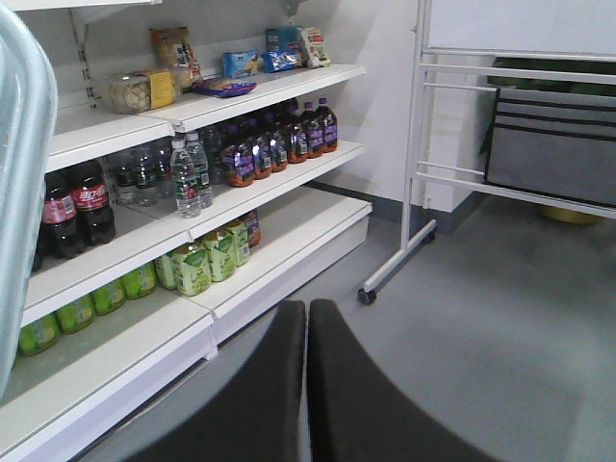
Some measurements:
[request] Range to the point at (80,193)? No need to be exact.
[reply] 4 ft.
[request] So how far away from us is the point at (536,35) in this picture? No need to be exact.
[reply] 4 ft.
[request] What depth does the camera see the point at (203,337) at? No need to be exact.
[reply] 4 ft.
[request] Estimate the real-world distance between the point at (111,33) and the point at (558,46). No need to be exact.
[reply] 4 ft.
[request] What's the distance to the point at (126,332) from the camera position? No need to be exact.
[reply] 4 ft.
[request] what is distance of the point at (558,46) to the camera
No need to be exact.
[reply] 4 ft.
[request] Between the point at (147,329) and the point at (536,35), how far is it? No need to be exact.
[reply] 4 ft.
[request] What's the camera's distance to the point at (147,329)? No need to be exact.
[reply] 4 ft.
